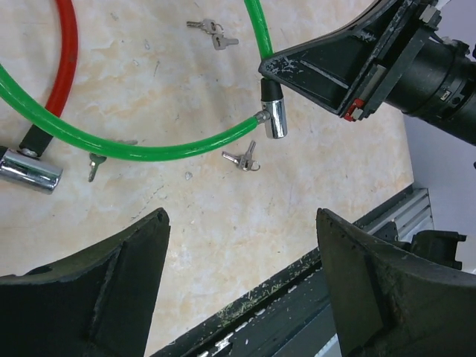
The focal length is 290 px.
[request] Distance of the chrome cylinder @ (30, 172) from the gripper fingertips?
(1) 10.5 inches
(2) 7.0 inches
(3) 4.7 inches
(4) 3.1 inches
[reply] (2)
[request] Is the silver key @ (209, 25) less than 30 inches from the gripper's fingertips?
(1) No
(2) Yes
[reply] (2)
